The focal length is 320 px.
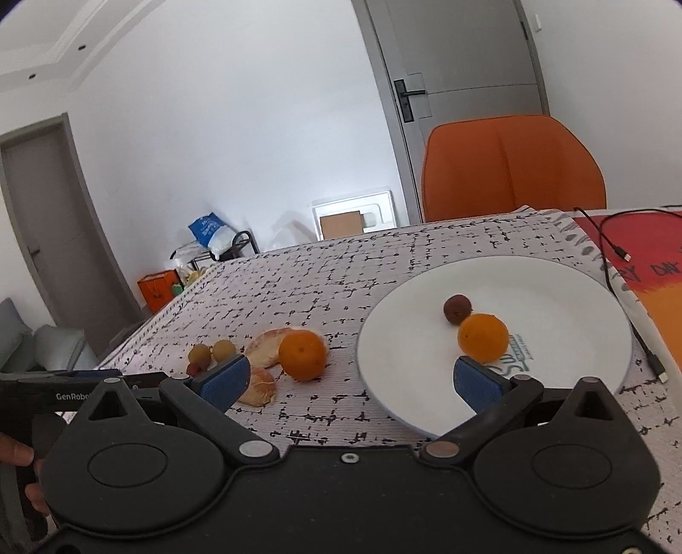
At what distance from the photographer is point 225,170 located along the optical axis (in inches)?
70.97

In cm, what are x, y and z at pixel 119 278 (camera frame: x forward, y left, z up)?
(223.3, 200.5, 2.7)

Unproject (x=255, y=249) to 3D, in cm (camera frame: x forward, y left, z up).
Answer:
(200.8, 61.4, 21.2)

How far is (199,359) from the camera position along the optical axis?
0.31 meters

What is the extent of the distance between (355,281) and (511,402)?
1.062 feet

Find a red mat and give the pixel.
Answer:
(640, 264)

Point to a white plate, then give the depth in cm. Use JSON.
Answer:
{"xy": [401, 341], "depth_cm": 24.7}

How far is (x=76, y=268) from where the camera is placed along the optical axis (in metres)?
1.82

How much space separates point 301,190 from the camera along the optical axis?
177.6 centimetres

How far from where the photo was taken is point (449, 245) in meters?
0.40

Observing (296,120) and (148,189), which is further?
(148,189)

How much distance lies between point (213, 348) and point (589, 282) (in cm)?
35.9

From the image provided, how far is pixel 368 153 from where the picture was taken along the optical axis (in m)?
1.60

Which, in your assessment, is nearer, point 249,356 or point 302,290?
point 249,356

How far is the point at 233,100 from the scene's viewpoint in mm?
1570

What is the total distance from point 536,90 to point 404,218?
3.414 ft

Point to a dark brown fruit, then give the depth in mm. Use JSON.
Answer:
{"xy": [457, 308], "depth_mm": 254}

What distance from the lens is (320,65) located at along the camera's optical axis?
1.40 meters

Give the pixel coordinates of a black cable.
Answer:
(613,251)

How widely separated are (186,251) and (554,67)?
238.6 cm

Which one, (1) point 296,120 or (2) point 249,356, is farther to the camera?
(1) point 296,120
